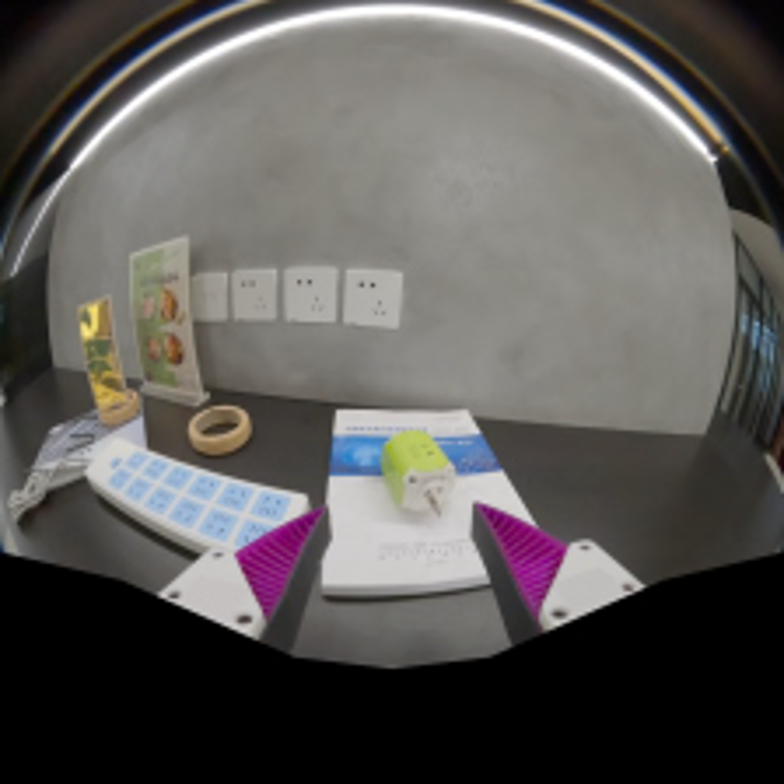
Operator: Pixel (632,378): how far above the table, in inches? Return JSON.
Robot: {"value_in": 4.4}
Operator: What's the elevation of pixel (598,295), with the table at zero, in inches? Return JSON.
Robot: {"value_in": 9.8}
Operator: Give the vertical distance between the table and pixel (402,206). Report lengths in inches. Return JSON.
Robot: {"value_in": 13.1}
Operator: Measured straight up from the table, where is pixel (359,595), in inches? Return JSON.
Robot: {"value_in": 0.0}
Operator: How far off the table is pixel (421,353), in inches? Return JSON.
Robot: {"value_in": 4.1}
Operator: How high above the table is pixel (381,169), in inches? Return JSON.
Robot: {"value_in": 15.5}
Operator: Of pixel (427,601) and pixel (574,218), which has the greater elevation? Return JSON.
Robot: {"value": "pixel (574,218)"}
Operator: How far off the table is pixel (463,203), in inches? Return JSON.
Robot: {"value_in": 13.7}
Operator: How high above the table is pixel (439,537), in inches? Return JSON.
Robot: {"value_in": 0.7}
